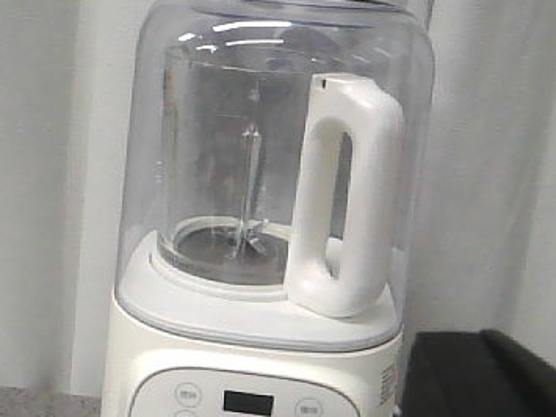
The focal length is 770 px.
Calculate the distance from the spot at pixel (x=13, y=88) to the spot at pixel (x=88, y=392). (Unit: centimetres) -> About 27.7 cm.
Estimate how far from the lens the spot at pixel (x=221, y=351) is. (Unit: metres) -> Approximately 0.469 m.
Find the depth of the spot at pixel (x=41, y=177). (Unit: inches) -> 25.3 in or so.
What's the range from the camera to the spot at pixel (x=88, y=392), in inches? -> Roughly 27.1 in from the viewpoint.
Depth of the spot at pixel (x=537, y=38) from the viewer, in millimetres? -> Its depth is about 617 mm.
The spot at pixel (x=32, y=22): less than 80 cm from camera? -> Yes
